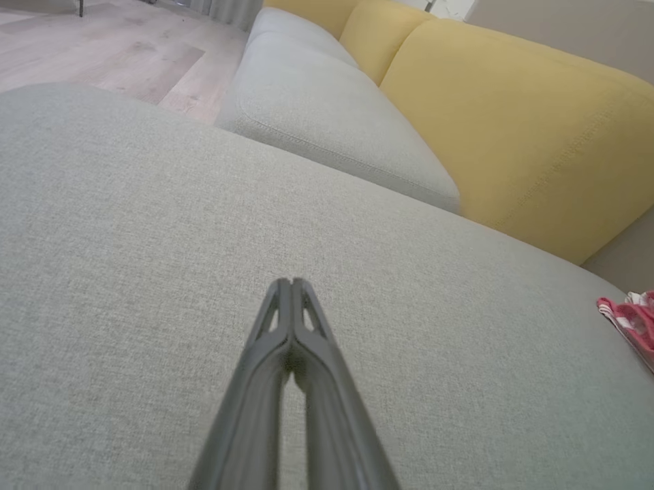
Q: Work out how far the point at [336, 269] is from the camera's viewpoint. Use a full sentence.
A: In this image, the depth of the point at [336, 269] is roughly 28.4 cm.
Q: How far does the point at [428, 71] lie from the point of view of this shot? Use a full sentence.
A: The estimated depth of the point at [428, 71] from the camera is 121.5 cm.
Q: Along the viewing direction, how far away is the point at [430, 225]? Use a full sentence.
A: Along the camera's viewing axis, the point at [430, 225] is 44.4 cm out.
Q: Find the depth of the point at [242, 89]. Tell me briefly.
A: The scene depth at the point at [242, 89] is 70.3 cm.
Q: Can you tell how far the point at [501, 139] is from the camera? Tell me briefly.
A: The depth of the point at [501, 139] is 80.9 cm.
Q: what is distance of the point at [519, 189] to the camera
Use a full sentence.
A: The z-distance from the camera to the point at [519, 189] is 73.9 cm.
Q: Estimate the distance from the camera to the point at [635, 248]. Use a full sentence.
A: The z-distance from the camera to the point at [635, 248] is 78.2 cm.
